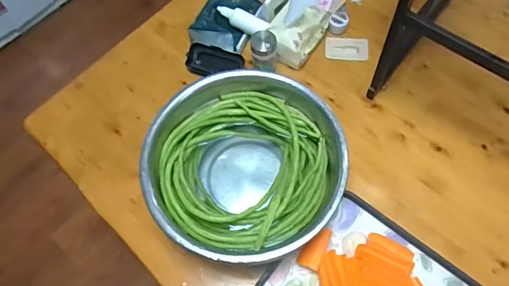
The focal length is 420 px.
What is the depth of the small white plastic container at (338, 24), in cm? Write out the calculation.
Opposite edges: (338, 11), (338, 35)
Real size ≈ 4.5 cm
Size in pixels = 35 − 11 = 24 px
Distance = focal length × real size ÷ size in pixels = 420 × 4.5 ÷ 24 = 78.8 cm
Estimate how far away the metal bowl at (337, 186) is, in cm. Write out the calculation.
Opposite edges: (139, 166), (348, 166)
Real size ≈ 32.1 cm
Size in pixels = 348 − 139 = 209 px
Distance = focal length × real size ÷ size in pixels = 420 × 32.1 ÷ 209 = 64.5 cm
